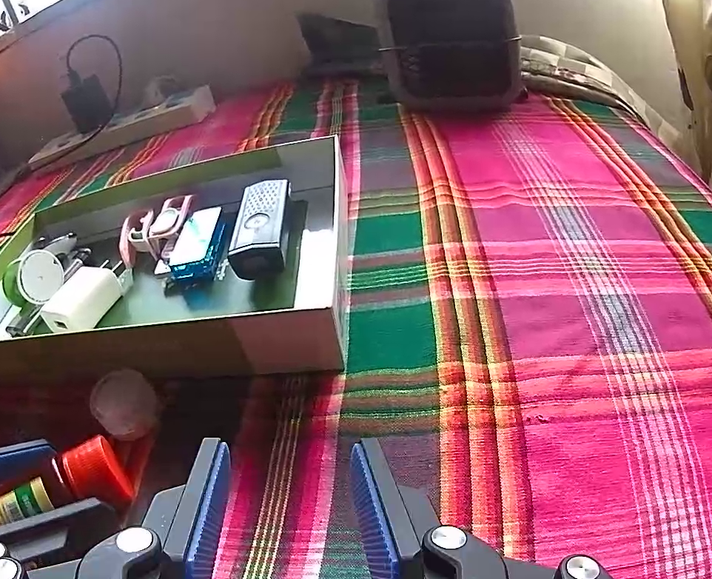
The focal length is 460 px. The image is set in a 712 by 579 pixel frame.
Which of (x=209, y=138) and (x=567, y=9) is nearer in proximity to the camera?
(x=209, y=138)

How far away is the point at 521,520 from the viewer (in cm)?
12.5

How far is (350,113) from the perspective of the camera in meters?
0.401

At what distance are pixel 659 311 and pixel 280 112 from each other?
38.5cm

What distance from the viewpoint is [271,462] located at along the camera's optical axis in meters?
0.153

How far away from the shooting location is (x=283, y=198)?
0.795 ft

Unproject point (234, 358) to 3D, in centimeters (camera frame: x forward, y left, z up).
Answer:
(17.6, 4.8, -2.7)

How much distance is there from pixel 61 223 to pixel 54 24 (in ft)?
1.383

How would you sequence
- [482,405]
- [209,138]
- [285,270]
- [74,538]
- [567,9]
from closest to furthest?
[74,538] → [482,405] → [285,270] → [209,138] → [567,9]

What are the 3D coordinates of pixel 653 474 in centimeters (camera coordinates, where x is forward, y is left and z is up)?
(12.6, -10.8, -6.0)

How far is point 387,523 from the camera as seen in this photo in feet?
0.270

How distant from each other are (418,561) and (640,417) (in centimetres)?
12.0

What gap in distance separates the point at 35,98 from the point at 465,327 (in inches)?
27.49

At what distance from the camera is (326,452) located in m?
0.154

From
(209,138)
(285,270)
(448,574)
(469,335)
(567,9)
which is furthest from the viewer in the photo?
(567,9)

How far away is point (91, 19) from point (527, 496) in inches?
27.12

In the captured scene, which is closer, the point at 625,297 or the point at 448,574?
the point at 448,574

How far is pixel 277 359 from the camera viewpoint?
6.98 inches

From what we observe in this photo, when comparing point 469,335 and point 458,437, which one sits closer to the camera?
point 458,437

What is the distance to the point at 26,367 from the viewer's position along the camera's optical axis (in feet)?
0.609

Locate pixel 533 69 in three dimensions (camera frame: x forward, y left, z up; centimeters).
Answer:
(40.2, -18.6, 22.5)

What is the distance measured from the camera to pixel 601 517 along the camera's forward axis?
12.0 centimetres

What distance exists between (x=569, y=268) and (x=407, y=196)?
109 millimetres
